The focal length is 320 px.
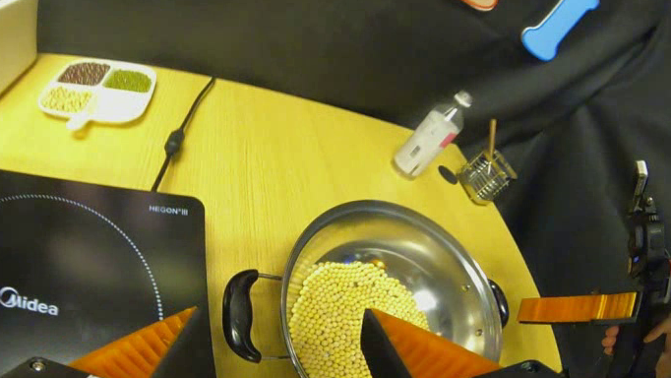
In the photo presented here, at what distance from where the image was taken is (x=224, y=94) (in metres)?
0.476

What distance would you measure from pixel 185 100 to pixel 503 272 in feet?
2.161

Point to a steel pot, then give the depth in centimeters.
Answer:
(444,265), 35.6 centimeters

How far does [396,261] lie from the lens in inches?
14.27

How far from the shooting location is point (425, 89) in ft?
1.950

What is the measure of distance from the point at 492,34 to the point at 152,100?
0.621 m

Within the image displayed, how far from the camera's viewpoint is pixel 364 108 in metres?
0.622

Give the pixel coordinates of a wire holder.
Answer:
(486,176)

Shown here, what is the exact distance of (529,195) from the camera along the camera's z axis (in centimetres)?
92.5

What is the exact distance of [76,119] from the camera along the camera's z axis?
0.275m

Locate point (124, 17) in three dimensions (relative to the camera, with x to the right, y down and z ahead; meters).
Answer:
(-0.321, -0.313, 0.344)

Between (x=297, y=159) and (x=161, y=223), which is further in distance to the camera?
(x=297, y=159)

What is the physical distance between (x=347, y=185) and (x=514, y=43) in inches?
19.46

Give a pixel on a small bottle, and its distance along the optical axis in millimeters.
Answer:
(429, 135), 493 millimeters

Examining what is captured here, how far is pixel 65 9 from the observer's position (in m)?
0.285

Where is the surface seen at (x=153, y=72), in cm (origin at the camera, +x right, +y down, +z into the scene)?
(-28.3, -21.4, 41.0)

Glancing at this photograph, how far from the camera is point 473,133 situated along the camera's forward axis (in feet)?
2.430

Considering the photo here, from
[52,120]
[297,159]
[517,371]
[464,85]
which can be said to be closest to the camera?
[517,371]

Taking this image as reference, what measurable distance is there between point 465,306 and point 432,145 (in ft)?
0.951

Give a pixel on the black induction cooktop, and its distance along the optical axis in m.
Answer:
(50, 265), 0.150 m

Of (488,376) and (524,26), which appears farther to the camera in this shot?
(524,26)
